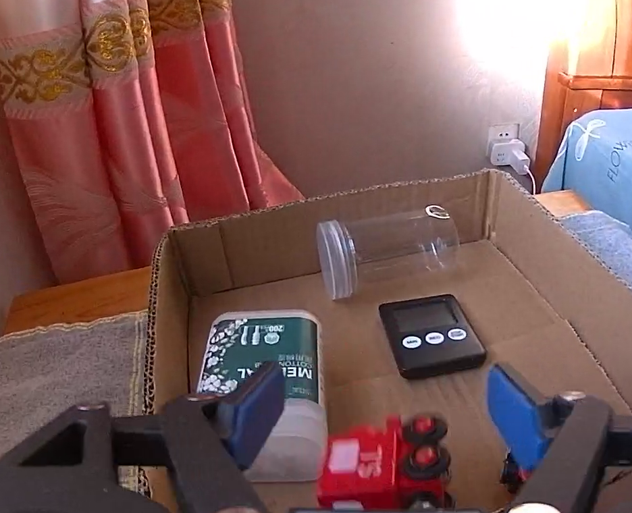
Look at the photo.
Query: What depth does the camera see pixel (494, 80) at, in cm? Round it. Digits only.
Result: 109
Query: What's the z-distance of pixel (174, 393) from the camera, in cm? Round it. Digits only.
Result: 25
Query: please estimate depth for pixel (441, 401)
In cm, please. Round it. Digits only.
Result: 26
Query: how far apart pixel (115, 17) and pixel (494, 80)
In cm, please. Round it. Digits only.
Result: 95
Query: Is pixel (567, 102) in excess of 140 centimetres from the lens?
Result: no
